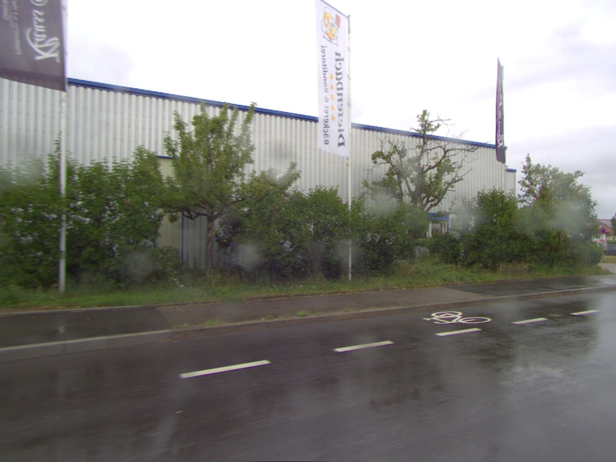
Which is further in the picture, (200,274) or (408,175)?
(408,175)

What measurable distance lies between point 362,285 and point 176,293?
470 centimetres

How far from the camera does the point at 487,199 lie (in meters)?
14.4

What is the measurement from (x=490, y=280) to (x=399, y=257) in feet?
9.26

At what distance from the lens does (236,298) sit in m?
7.94

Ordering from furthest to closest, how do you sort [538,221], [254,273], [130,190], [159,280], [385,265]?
[538,221] > [385,265] > [254,273] > [159,280] > [130,190]

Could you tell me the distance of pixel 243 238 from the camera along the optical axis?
9.19 meters

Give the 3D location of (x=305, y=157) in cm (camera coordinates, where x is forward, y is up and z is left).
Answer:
(1448, 270, 11)

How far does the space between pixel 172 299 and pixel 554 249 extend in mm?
15434

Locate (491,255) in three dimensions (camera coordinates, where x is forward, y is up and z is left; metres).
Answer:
(15.72, -0.97, -7.41)

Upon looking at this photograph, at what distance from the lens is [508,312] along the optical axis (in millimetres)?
13529

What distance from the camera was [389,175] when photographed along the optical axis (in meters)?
14.5

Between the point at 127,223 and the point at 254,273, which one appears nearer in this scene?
the point at 127,223

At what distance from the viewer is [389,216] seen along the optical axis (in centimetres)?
1151

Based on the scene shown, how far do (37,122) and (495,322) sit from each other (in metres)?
15.8

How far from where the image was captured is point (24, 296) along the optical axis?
6869mm

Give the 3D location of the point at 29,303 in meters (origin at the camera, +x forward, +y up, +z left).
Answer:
(6.48, -1.24, 4.95)

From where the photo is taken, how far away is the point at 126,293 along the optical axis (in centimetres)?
752

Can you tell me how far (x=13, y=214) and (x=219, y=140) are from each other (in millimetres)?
4850

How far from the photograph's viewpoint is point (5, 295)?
21.7ft

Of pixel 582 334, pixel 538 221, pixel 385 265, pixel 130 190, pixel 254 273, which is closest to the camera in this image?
pixel 130 190

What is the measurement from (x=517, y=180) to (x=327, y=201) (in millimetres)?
24245

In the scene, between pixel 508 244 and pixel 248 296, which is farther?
pixel 508 244
